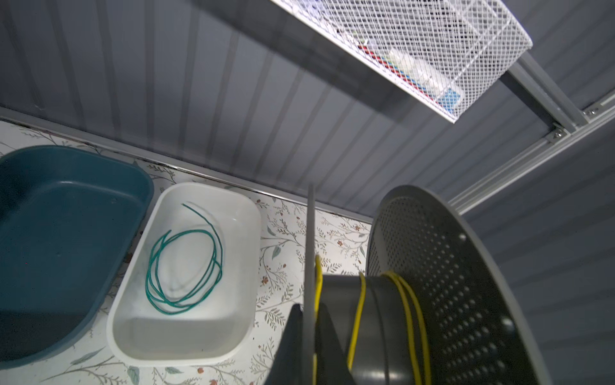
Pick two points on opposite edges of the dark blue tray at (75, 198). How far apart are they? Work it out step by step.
True size ~ 24.6 cm
Edges: (76, 149), (76, 340)
Size in pixels = 340 - 149 = 191 px
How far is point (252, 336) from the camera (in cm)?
34.3
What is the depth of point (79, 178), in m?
0.338
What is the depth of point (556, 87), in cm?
40.0
